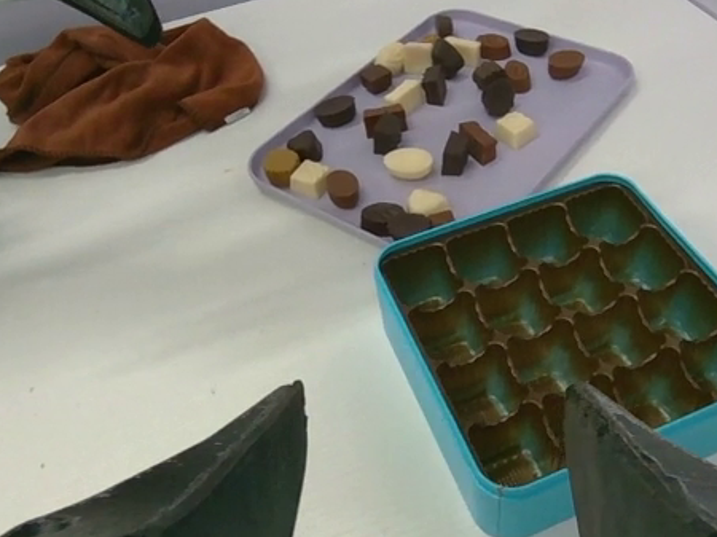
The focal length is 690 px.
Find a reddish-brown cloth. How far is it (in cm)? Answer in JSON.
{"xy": [104, 97], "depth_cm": 59.8}
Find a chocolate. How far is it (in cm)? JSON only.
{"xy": [333, 110], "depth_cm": 58.6}
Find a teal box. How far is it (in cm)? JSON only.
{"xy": [555, 293], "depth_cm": 43.6}
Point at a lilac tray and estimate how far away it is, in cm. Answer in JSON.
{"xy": [569, 105], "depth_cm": 60.1}
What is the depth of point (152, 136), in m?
0.59
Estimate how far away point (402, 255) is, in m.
0.43
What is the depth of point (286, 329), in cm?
46.7
